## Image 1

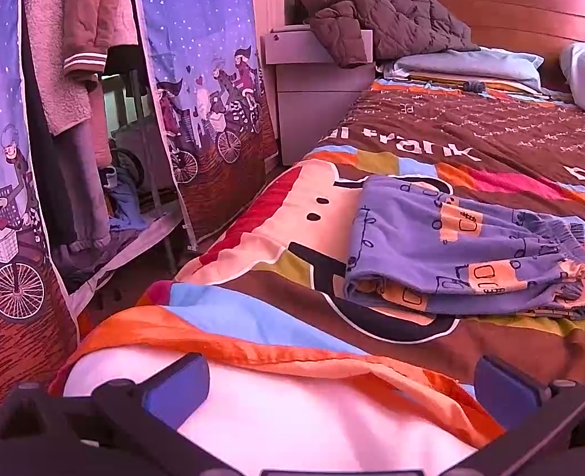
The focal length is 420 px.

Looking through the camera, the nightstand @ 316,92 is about 63.0 in away.
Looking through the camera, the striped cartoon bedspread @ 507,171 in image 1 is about 23.5 in away.
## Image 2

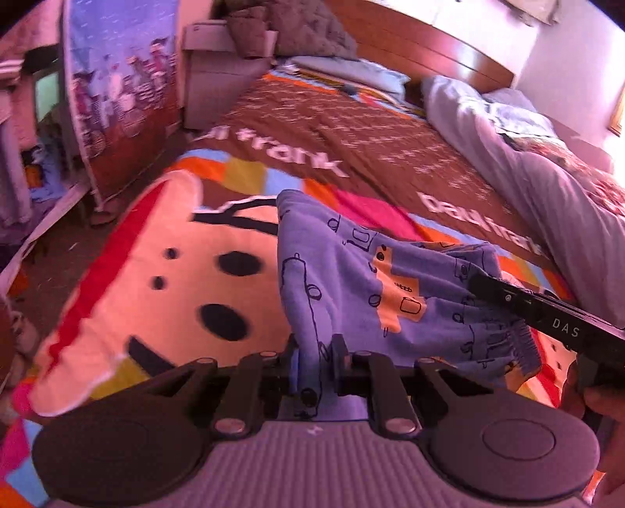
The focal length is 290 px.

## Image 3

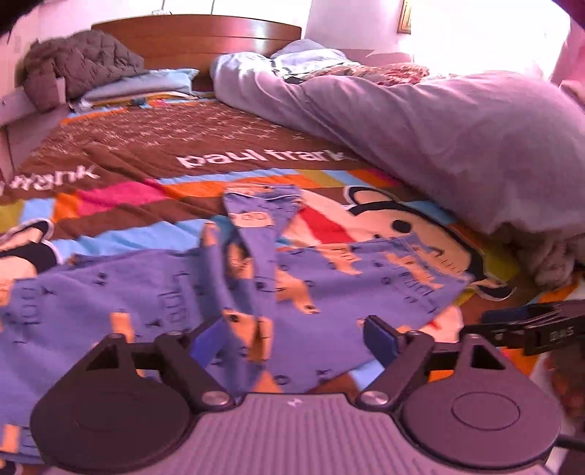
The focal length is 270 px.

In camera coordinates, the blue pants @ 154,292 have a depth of 8.2 in.
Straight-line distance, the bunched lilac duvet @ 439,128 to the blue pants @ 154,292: 19.6 in.
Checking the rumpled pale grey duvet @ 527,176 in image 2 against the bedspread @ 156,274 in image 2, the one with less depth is the bedspread.
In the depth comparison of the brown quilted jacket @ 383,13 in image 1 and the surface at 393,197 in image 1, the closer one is the surface at 393,197 in image 1.
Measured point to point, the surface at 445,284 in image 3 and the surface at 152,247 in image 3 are 13.4 in apart.
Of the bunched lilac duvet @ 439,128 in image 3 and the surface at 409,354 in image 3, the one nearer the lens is the surface at 409,354 in image 3.
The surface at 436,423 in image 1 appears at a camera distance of 6.5 in.
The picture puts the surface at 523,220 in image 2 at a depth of 26.6 in.
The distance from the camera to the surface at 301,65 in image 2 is 43.0 in.
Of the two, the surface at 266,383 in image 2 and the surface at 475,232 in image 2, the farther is the surface at 475,232 in image 2.
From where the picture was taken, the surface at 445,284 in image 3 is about 11.4 in away.
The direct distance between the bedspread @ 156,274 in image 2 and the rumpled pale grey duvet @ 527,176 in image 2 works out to 36.6 in.
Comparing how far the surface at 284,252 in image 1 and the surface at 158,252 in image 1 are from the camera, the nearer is the surface at 284,252 in image 1.
